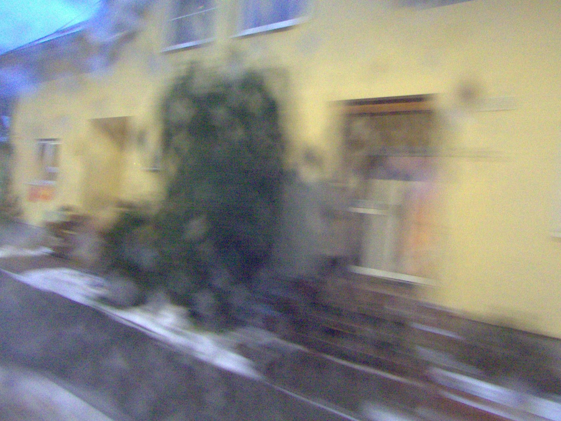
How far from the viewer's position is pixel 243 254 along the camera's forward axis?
11.6 feet

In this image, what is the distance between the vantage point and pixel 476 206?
13.2 feet

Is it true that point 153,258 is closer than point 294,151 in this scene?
No

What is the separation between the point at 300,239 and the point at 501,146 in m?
2.67

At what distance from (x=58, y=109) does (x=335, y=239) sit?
7754mm

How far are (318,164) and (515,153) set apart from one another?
234 cm

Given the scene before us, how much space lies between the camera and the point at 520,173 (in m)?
3.82

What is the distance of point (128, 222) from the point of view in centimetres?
444

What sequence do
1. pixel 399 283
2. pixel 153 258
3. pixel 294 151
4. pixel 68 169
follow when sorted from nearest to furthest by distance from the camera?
pixel 294 151 < pixel 153 258 < pixel 399 283 < pixel 68 169

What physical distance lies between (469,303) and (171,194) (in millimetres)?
3511

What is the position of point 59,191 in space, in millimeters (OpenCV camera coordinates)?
(-5319, -454, 8255)

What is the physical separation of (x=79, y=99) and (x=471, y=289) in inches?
346

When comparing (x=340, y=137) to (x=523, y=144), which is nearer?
(x=523, y=144)

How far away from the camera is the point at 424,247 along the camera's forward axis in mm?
5427

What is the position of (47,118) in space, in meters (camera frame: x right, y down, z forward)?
(-5.95, -2.26, 8.79)

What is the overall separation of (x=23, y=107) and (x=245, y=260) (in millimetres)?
9551

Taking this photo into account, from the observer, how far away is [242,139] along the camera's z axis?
348 cm

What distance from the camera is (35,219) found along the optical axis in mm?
8691

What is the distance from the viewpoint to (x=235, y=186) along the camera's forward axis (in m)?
3.42

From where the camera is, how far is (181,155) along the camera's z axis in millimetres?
3700

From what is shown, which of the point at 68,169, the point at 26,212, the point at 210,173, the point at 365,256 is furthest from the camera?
the point at 26,212

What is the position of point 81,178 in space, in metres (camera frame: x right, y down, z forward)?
(-4.57, -0.70, 7.88)

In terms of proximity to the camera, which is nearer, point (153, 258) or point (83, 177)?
point (153, 258)
